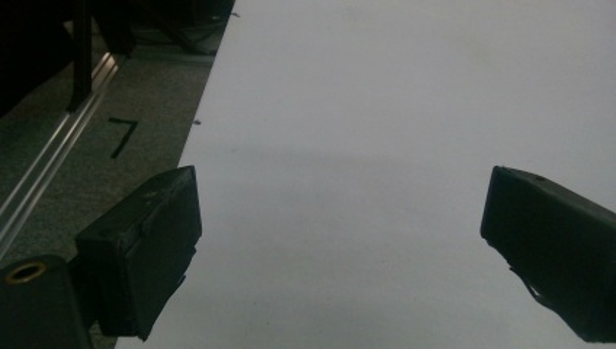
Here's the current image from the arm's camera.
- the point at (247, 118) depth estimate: 9.9 inches
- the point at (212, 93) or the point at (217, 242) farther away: the point at (212, 93)
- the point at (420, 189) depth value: 8.4 inches
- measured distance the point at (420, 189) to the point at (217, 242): 5.4 inches
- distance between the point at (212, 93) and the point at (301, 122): 3.3 inches
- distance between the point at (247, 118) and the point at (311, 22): 5.7 inches
